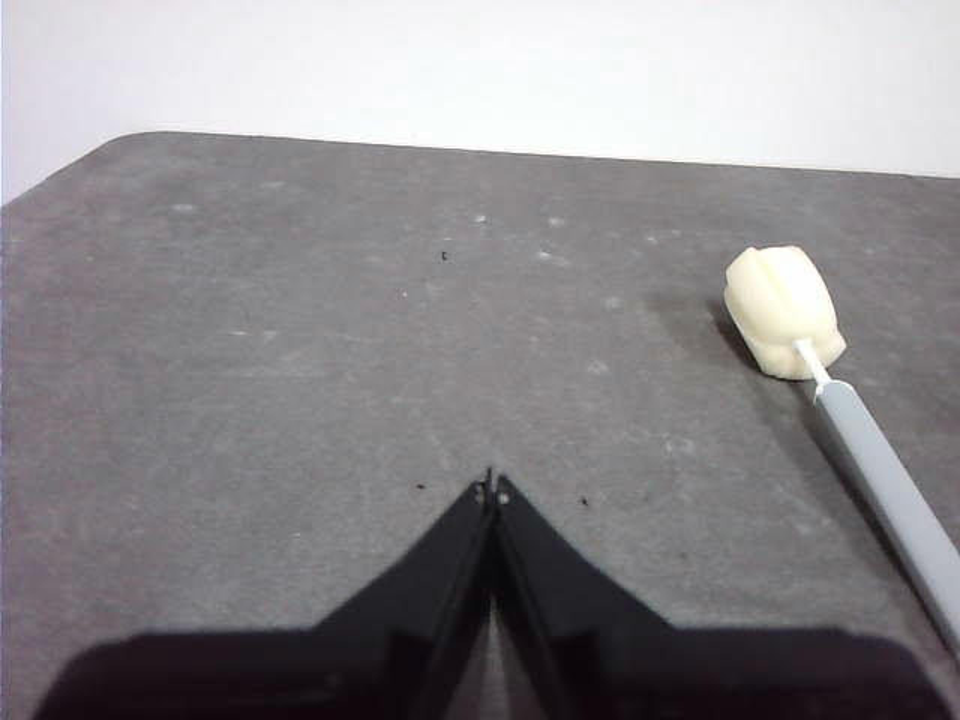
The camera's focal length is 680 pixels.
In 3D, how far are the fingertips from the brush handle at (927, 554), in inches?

8.7 in.

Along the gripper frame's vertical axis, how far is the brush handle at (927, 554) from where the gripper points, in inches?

Down 3.6 in.

